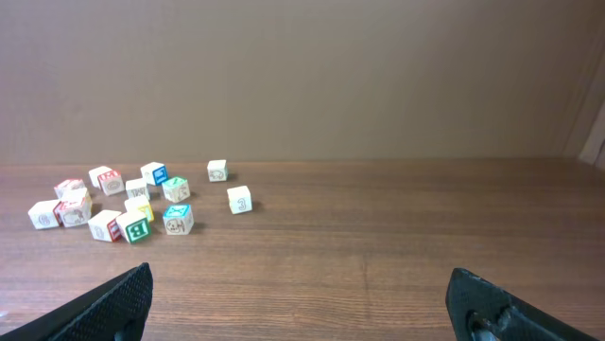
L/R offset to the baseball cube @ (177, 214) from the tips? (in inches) 6.6 in left
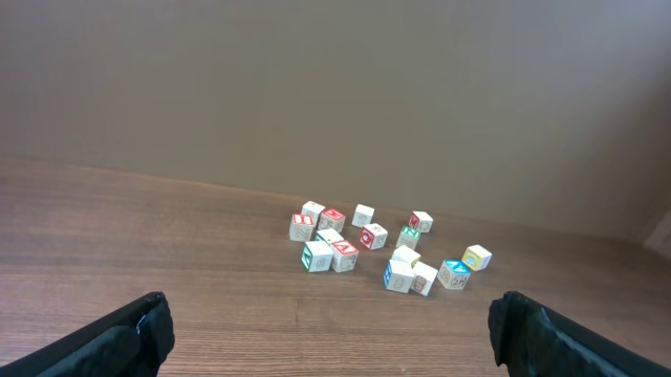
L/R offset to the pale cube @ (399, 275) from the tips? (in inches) 3.3 in right
